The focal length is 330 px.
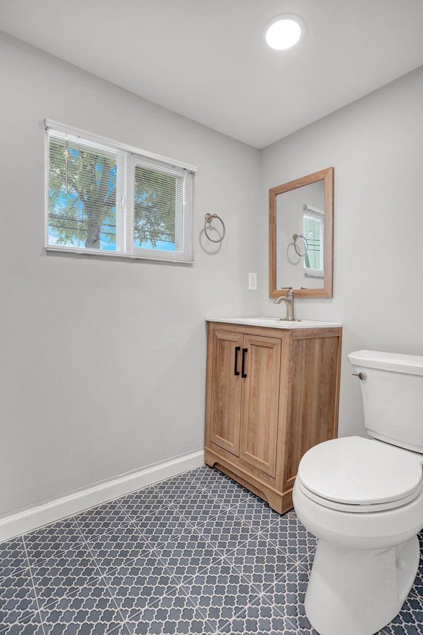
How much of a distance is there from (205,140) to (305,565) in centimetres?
241

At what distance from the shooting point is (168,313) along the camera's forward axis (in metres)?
2.08

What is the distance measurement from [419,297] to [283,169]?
50.9 inches

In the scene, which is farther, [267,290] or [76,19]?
[267,290]

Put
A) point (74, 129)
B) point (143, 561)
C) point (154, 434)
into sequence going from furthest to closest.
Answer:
point (154, 434) → point (74, 129) → point (143, 561)

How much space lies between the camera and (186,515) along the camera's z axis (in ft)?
5.67

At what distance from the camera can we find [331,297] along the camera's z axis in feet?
6.87

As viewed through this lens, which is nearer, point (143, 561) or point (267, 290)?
point (143, 561)

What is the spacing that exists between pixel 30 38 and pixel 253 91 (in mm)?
1114

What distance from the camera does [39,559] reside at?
1417 mm

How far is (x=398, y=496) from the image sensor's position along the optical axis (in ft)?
3.51

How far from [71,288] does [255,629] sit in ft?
5.21

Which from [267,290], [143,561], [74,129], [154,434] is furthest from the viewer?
[267,290]

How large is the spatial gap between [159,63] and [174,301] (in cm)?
125

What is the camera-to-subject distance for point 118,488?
6.20ft

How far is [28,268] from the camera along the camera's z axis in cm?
158

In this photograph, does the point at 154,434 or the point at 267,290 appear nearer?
the point at 154,434

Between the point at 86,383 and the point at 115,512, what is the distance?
688 mm

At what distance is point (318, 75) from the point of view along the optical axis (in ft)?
5.69

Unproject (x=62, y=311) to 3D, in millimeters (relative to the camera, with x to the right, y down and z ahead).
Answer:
(-750, -28, 1685)

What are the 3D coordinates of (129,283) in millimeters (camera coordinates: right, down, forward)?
(-470, -194, 1911)

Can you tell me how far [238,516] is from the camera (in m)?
1.73

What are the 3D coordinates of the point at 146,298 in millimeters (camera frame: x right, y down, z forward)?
(-385, -111, 1981)
